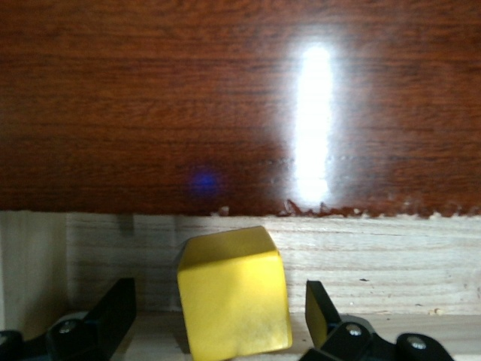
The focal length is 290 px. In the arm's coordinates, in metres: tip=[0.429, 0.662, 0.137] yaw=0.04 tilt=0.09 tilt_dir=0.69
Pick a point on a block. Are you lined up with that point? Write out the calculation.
Block: at (231, 278)
Going straight down, the gripper lands at: (223, 287)
Error right in the picture ≈ 0.004 m
Error up in the picture ≈ 0.017 m
Picture right, in the arm's axes = (cos(yaw), sin(yaw)) = (cos(0.04), sin(0.04)) = (0.999, 0.040)
Picture up, in the arm's axes = (-sin(yaw), cos(yaw)) = (-0.040, 0.999)
Move = error right * picture right + error up * picture up = 0.004 * (0.999, 0.040) + 0.017 * (-0.040, 0.999) = (0.003, 0.017) m
Goal = tip + move = (0.429, 0.662) + (0.003, 0.017) = (0.432, 0.679) m
Distance to move = sqrt(0.003^2 + 0.017^2) = 0.017 m
Lined up (within 0.02 m)? 0.017 < 0.02, so yes
